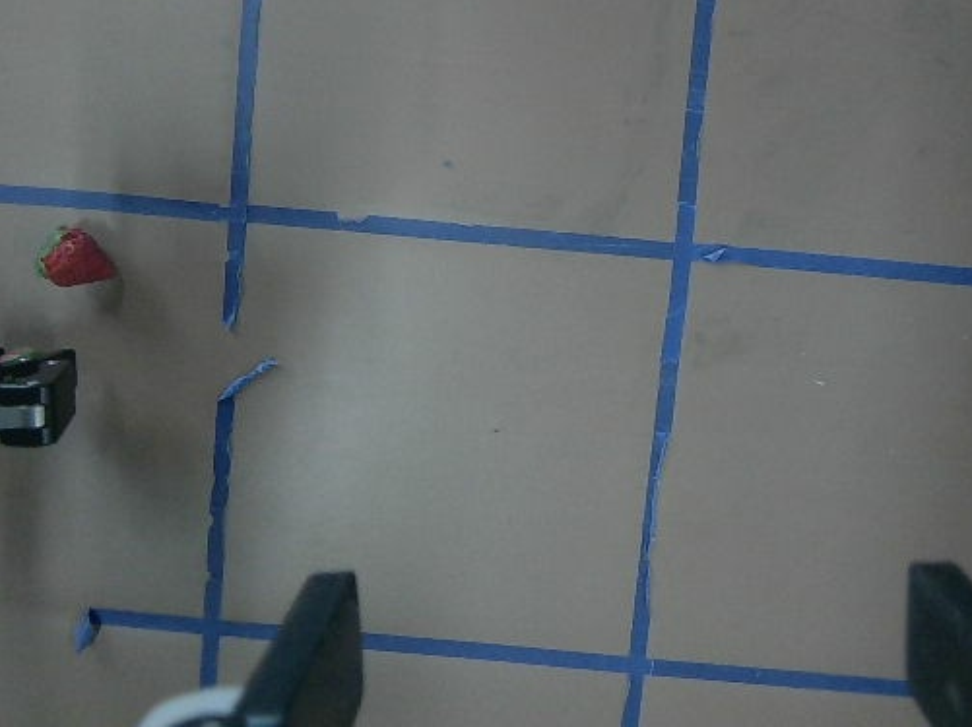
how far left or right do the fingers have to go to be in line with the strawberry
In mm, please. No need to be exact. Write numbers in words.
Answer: Two hundred sixty-eight millimetres to the left
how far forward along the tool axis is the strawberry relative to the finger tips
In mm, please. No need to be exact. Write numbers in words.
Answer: Three hundred seven millimetres
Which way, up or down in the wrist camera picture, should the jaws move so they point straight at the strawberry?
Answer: Up
